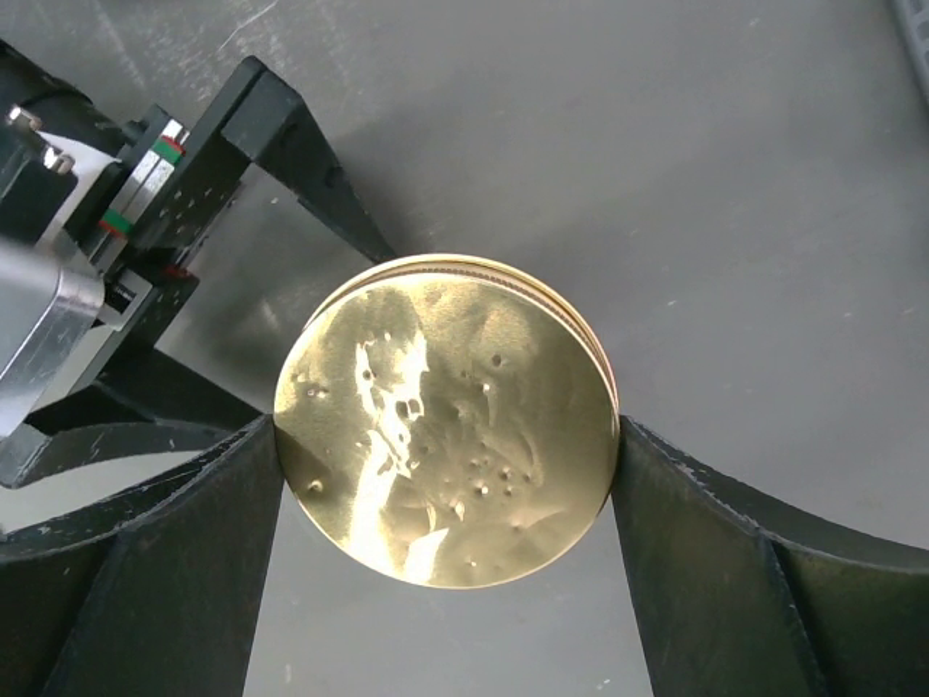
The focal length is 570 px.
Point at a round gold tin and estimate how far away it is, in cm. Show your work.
Position in the image: (446, 400)
Edges: (276, 421), (617, 421)
Size in pixels = 617 - 276 = 341 px
Physical size ≈ 7.9 cm
Depth = focal length * physical size / size in pixels = 570 * 7.9 / 341 = 13.2 cm
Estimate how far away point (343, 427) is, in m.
0.13
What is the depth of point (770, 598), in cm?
7.2
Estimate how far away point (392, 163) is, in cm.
25.4
